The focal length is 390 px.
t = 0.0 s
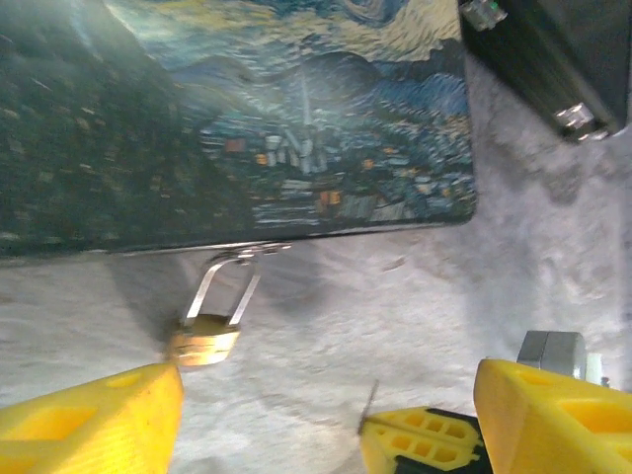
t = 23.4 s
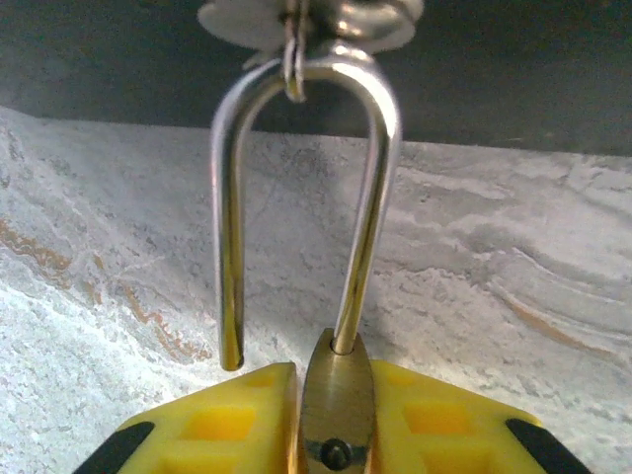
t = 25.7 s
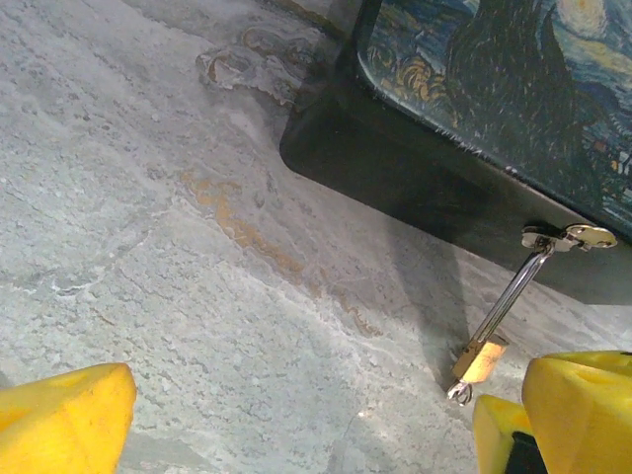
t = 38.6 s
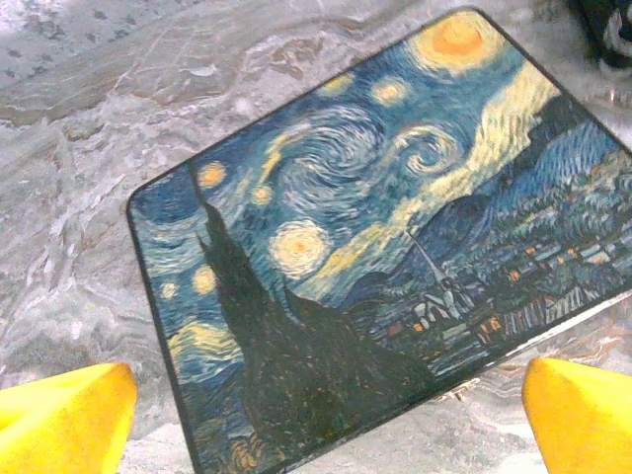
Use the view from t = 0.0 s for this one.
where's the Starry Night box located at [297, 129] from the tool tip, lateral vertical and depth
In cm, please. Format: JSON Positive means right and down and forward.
{"right_cm": -1.0, "down_cm": -4.7, "forward_cm": 7.2}
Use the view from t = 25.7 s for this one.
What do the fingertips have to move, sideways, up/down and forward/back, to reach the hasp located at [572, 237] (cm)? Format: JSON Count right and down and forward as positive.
{"right_cm": 10.1, "down_cm": -0.4, "forward_cm": 7.5}
